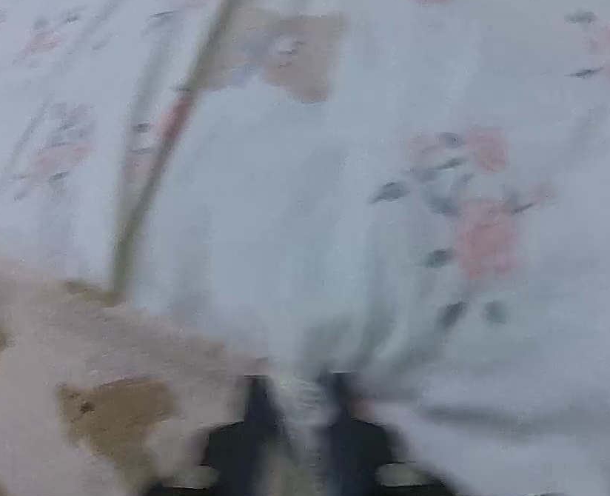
Q: The spot at pixel (x=360, y=220) — depth?
A: 14.5 centimetres
Q: The spot at pixel (x=370, y=252) further away than the spot at pixel (x=457, y=428)?
A: yes
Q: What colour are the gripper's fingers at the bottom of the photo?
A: The gripper's fingers are black.
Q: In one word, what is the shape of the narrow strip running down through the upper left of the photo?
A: Straight
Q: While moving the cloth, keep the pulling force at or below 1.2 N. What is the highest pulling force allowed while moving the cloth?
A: The highest pulling force allowed is 1.2 N.
Q: The spot at pixel (x=270, y=2) is how far from the camera?
A: 19.4 centimetres
Q: Out of the spot at pixel (x=192, y=146) and the flowered sheet located at (x=464, y=152), which is closer in?
A: the flowered sheet located at (x=464, y=152)
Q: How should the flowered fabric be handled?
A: Pinch it gently and lift slowly.
